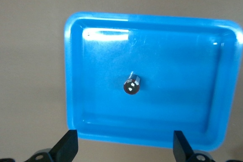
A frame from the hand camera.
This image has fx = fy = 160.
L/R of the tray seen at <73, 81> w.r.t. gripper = Left
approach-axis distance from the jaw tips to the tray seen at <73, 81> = 0.173 m
